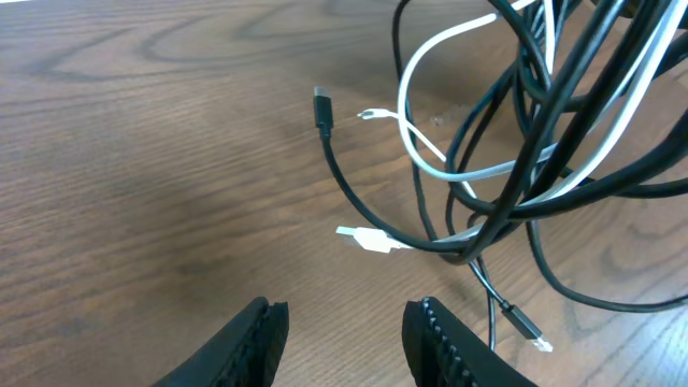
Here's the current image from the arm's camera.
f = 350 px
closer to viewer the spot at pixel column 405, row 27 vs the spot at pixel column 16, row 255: spot at pixel column 16, row 255
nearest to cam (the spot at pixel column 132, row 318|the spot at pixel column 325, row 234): spot at pixel column 132, row 318
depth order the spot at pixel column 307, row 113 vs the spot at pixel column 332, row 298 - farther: spot at pixel column 307, row 113
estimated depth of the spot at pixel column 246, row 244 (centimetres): 28.9
